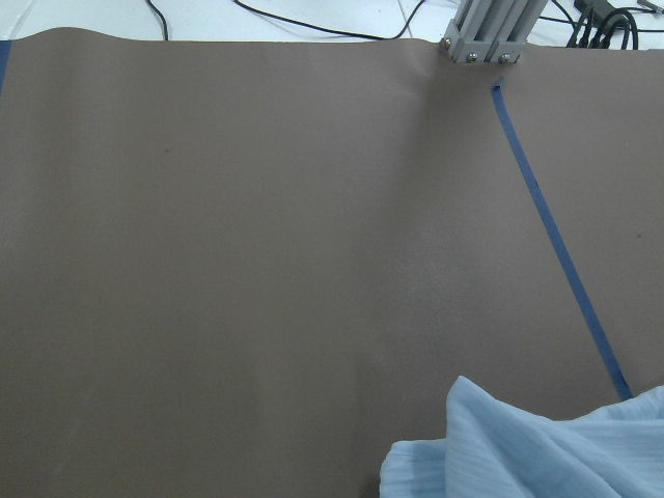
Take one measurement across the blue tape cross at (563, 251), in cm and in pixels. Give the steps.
Actual span ≈ 27.6 cm
Endpoints: (495, 85), (624, 399)
Span in the image = sqrt((624 - 495)^2 + (399 - 85)^2) = 339 px
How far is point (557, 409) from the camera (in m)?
0.299
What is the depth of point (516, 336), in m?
0.318
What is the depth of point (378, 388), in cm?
28.8
